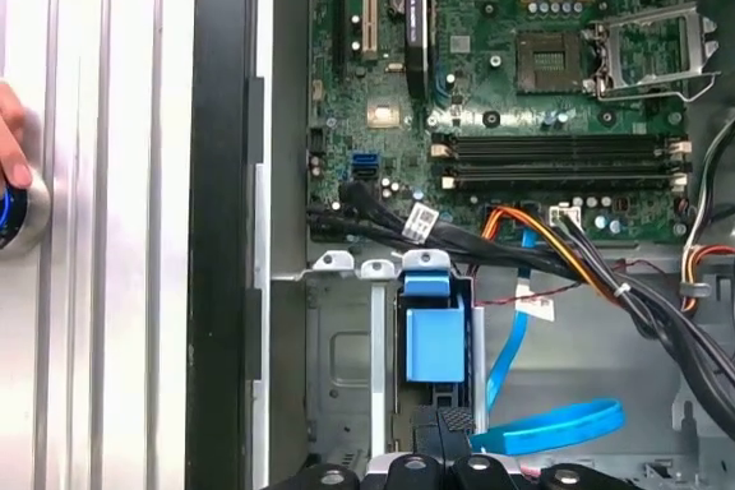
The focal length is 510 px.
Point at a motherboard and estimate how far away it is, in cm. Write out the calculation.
Location: (491, 60)
Edges: (311, 77), (688, 84)
Size in the image = √((688 - 311)² + (84 - 77)²) = 377 px
True size ≈ 23.8 cm
Depth = focal length × true size / size in the image = 510 × 23.8 / 377 = 32.2 cm
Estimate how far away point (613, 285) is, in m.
0.26
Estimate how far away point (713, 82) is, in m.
0.30
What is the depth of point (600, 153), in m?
0.32
